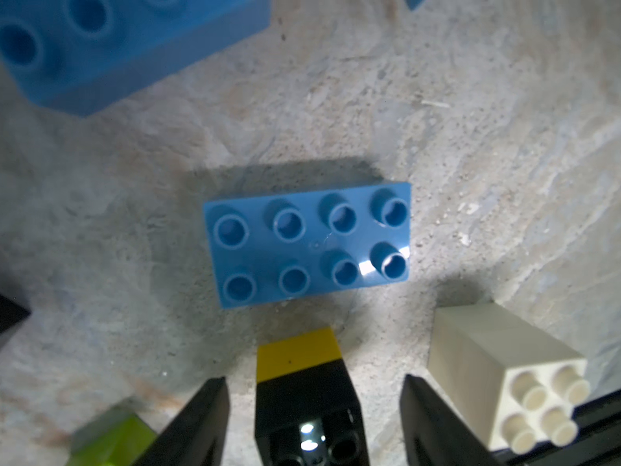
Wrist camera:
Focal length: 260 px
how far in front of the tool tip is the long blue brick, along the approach 0.01 m.
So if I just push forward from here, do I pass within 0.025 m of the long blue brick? No.
